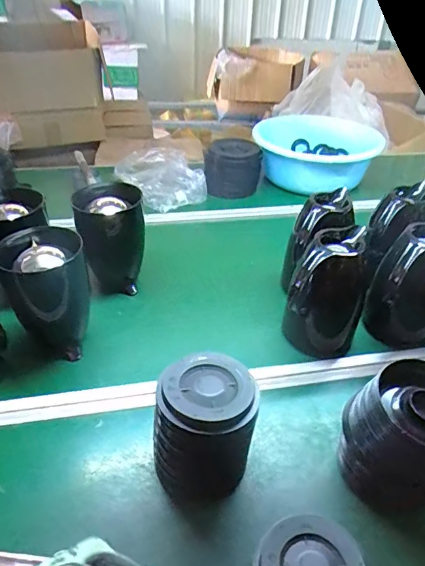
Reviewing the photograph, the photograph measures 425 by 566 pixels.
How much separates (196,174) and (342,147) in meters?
0.545

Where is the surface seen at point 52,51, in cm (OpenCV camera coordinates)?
(-62.8, -90.8, 170.7)

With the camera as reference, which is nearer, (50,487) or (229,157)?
(50,487)

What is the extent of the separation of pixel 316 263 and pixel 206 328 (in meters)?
0.251

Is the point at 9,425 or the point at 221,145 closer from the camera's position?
the point at 9,425

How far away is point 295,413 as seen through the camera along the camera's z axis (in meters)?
0.662

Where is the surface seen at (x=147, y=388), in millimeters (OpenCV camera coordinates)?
(-101, 164, 674)

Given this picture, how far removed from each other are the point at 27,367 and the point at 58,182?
70.0 cm

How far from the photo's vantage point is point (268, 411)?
0.661 m

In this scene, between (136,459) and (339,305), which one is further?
(339,305)

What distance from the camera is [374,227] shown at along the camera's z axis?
0.843 meters

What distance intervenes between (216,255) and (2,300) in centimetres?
45.5

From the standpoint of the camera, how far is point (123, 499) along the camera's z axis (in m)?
0.546

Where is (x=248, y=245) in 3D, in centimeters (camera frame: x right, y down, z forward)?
(8.7, -9.0, 103.8)

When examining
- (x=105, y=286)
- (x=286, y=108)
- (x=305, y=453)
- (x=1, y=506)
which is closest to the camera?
(x=1, y=506)

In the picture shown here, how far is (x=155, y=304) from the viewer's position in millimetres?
853

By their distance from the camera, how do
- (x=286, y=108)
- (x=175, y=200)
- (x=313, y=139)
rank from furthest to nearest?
1. (x=286, y=108)
2. (x=313, y=139)
3. (x=175, y=200)

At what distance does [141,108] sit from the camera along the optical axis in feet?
6.253

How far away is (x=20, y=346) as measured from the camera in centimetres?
72.0

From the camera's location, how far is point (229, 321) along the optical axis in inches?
31.84

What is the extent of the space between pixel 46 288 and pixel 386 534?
58.6 centimetres

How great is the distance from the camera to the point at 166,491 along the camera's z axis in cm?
55.5

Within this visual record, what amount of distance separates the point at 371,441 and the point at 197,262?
1.834 feet
